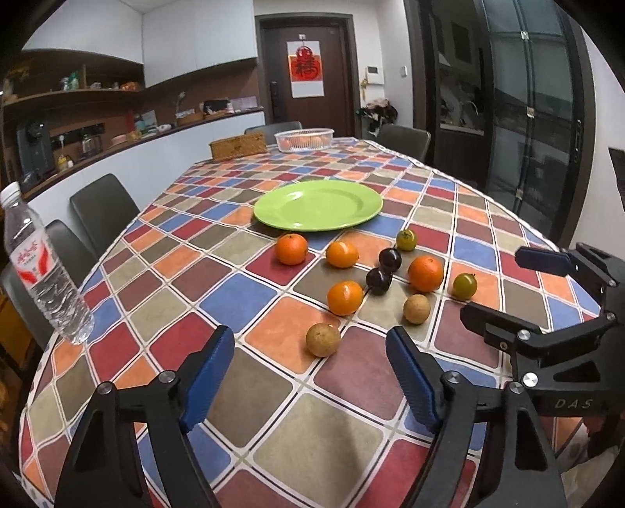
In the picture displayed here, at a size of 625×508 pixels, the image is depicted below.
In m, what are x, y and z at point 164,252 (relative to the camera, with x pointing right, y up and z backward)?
(-0.244, 0.023, -0.351)

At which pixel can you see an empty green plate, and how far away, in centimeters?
[318, 204], 42.4 centimeters

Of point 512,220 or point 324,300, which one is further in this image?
point 512,220

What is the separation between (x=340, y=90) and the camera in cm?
205.1

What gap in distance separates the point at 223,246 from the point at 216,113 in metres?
2.030

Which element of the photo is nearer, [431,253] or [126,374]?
[126,374]

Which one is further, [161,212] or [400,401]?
[161,212]

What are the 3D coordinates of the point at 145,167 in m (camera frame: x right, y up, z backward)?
(-1.121, 0.666, -1.254)

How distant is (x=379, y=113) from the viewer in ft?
6.062

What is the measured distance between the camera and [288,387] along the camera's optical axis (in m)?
0.167

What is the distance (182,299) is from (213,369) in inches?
7.88

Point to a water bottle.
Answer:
[39, 266]

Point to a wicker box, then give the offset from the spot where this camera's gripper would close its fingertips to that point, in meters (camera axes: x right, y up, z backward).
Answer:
(237, 145), offset (-0.320, 0.566, -0.808)

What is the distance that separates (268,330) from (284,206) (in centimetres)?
27.0

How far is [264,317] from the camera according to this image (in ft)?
0.745

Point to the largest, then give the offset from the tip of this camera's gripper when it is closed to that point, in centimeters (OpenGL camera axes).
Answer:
(426, 274), offset (11.5, 2.6, -8.7)

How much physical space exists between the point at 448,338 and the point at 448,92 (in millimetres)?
3060

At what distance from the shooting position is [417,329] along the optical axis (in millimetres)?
197

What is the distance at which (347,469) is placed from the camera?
0.112 m

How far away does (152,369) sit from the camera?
0.177 meters

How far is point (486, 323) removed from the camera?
0.340 ft
